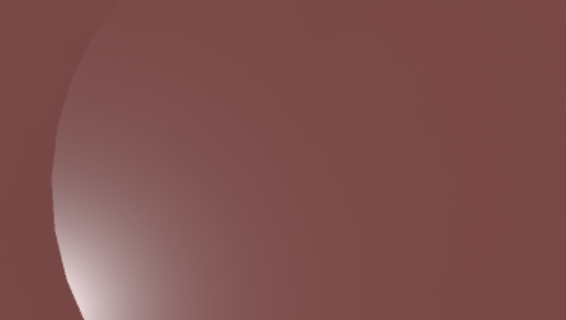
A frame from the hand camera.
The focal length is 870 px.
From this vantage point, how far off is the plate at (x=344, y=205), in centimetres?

Roughly 18.9 cm.

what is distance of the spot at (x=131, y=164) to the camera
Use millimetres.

Roughly 195 mm.

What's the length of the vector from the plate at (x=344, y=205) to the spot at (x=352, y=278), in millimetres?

Roughly 16 mm.

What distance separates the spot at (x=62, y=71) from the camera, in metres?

Roughly 0.195 m.

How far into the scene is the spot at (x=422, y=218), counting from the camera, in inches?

Roughly 7.4 in.

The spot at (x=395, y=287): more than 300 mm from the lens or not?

No.

